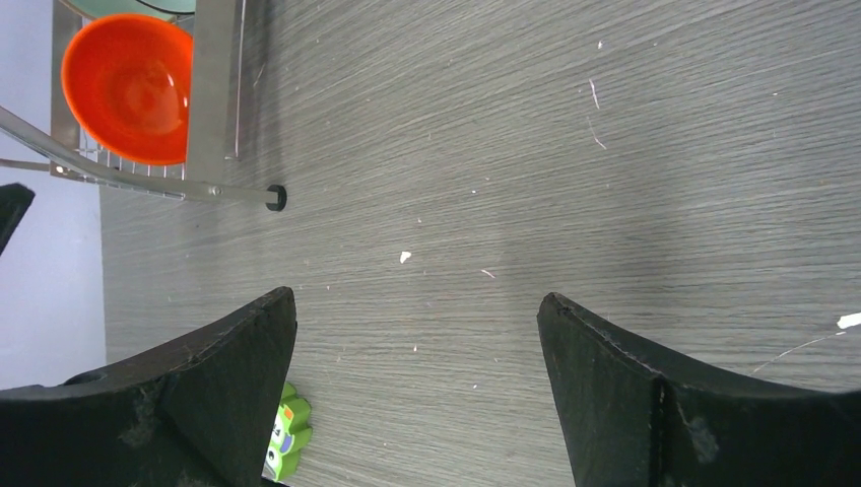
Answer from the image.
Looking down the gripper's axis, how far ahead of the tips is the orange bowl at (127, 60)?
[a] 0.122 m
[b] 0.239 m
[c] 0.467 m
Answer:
b
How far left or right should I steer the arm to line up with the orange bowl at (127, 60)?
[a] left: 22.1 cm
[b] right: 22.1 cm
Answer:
a
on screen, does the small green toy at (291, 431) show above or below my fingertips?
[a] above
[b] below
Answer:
b
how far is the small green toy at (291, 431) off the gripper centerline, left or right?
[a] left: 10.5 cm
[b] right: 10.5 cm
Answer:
a
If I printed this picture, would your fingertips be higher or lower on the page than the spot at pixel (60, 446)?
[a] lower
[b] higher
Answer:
b
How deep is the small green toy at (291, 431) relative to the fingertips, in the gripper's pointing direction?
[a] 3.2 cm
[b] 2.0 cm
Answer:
a
